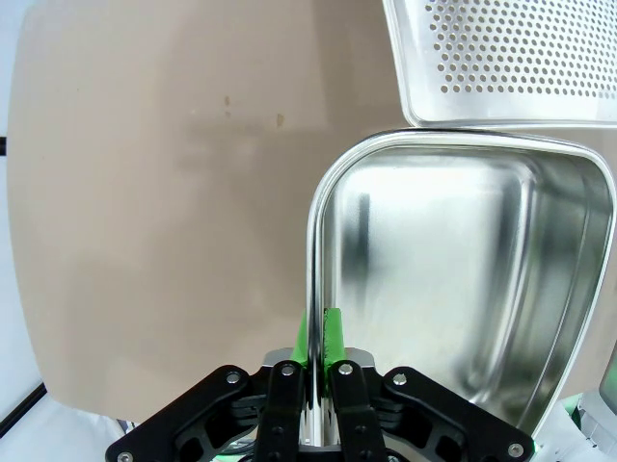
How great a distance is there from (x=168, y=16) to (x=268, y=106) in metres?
0.163

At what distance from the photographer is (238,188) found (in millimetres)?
358

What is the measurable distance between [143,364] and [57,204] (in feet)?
0.753

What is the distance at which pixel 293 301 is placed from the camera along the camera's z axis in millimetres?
384

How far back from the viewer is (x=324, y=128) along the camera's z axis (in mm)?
349

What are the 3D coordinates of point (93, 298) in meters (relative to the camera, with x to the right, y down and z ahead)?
(-0.267, 0.079, 0.376)

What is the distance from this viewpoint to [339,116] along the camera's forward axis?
1.138ft

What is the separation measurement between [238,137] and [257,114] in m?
0.031

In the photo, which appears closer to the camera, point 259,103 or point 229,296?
point 259,103

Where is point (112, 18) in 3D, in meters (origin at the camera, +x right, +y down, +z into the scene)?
(-0.231, -0.256, 0.309)

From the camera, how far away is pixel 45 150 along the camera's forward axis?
0.336m

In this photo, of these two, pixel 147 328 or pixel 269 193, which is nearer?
pixel 269 193

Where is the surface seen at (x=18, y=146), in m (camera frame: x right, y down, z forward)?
(-0.376, -0.116, 0.332)

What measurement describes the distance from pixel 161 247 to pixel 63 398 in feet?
1.078

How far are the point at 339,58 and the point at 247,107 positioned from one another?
0.362 ft

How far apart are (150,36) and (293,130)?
0.200m

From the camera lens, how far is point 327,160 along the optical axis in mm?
356

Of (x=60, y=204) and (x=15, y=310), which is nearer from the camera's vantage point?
(x=60, y=204)

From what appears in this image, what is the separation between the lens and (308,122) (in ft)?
1.139

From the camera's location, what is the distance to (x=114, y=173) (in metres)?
0.348

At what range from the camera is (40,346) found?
1.273 ft
